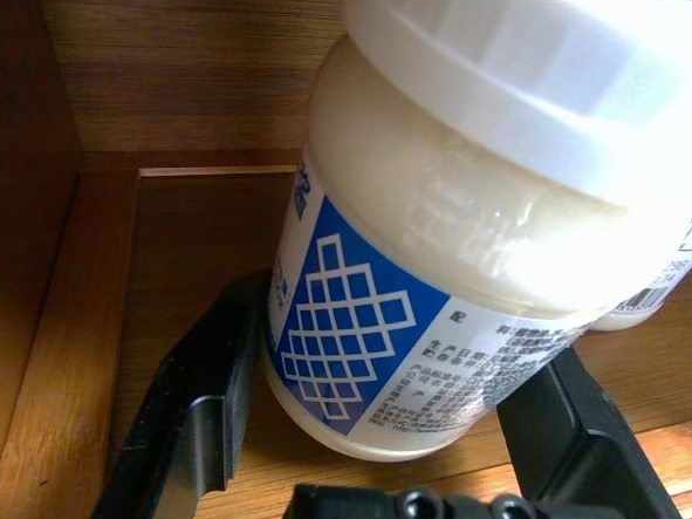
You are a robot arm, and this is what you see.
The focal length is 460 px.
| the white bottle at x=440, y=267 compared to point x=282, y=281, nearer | the white bottle at x=440, y=267 |
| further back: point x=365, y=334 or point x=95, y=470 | point x=95, y=470 |
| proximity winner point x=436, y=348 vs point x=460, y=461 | point x=436, y=348 |
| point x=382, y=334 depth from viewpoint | 69 mm |
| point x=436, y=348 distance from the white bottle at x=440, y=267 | 15 mm |
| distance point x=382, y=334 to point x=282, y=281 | 22 mm |
